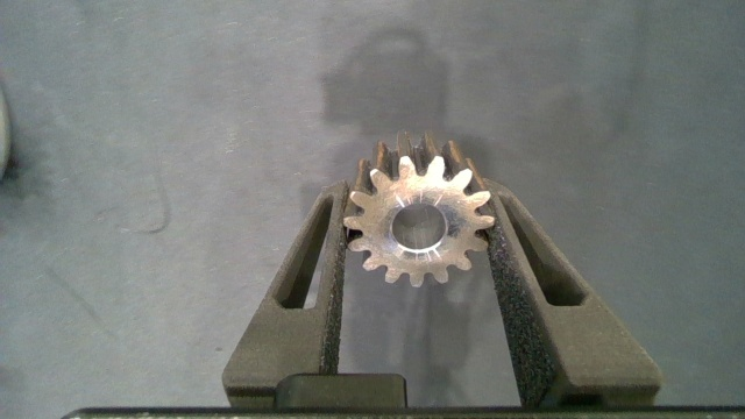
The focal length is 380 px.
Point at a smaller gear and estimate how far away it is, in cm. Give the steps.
Position in the image: (416, 224)
Endpoints: (355, 189), (476, 231)
Span in the image = sqrt((476 - 355)**2 + (231 - 189)**2) = 128 px
True span ~ 3.5 cm
Distance from the camera = focal length * true span / span in the image = 380 * 3.5 / 128 = 10.4 cm
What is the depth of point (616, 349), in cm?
6.6
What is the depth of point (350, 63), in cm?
17.9
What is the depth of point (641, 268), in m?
0.212
